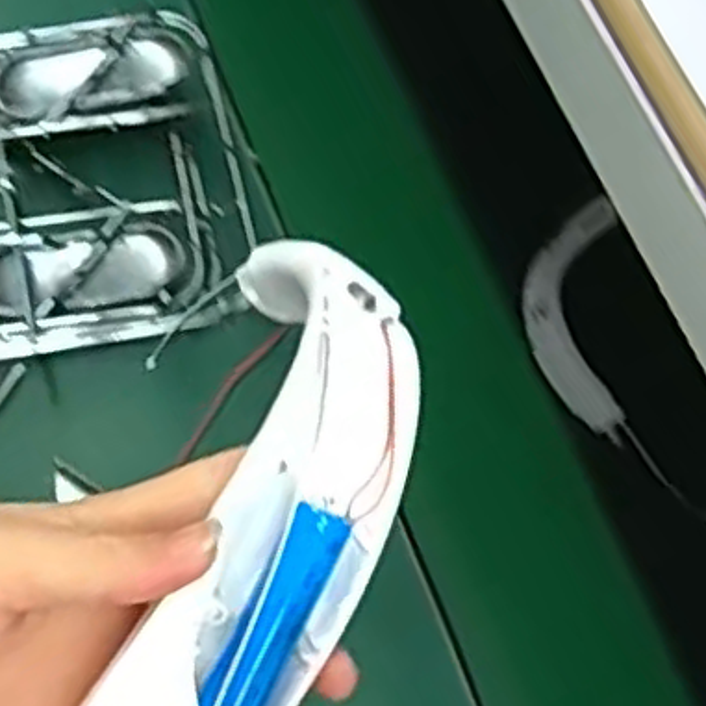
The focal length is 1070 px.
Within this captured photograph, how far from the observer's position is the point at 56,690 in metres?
0.309

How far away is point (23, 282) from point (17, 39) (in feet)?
0.561

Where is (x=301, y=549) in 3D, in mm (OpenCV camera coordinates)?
(-16, 56, 314)

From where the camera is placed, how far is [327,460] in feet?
1.095

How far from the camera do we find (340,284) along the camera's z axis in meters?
0.362

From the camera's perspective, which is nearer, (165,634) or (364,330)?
(165,634)

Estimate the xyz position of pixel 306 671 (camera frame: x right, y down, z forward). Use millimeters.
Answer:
(-14, 90, 313)

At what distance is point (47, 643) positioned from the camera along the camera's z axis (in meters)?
0.305

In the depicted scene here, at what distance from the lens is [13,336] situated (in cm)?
67.3

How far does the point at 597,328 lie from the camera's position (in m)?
0.814

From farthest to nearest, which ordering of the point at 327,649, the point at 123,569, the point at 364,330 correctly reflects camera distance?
the point at 364,330 > the point at 327,649 > the point at 123,569

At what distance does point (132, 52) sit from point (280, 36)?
0.434 metres

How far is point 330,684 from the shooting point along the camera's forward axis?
316 mm

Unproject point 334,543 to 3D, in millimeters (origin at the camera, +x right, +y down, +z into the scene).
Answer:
(-6, 54, 314)

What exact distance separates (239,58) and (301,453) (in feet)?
3.030

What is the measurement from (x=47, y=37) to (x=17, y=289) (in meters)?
0.179

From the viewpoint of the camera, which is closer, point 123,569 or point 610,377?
point 123,569

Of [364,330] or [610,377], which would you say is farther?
[610,377]

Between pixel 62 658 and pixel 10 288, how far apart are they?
0.444m

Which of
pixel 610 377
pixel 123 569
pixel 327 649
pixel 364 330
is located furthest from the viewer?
pixel 610 377

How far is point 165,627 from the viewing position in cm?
29.6

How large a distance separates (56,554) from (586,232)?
23.36 inches

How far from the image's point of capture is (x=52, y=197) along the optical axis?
73.7 centimetres
